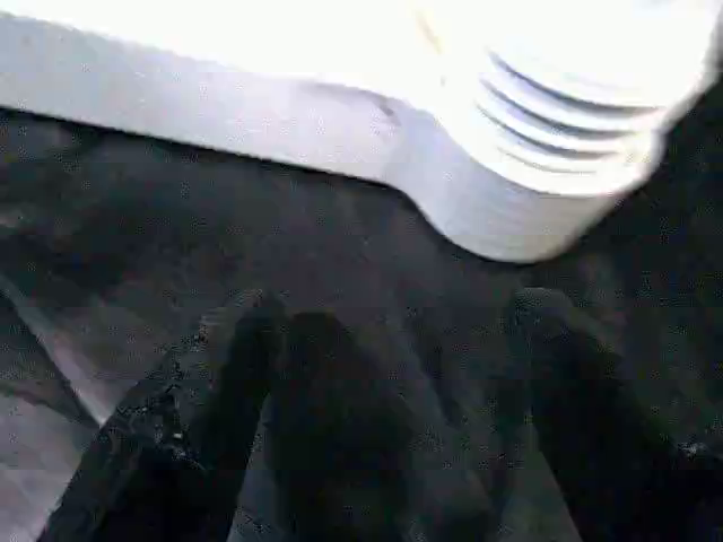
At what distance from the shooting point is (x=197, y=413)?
6.7cm

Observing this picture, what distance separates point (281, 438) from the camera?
104mm

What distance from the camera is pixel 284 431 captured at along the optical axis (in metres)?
0.10

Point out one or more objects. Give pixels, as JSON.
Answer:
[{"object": "ribbed socket", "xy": [566, 123]}]

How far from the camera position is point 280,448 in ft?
0.34

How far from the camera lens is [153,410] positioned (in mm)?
66
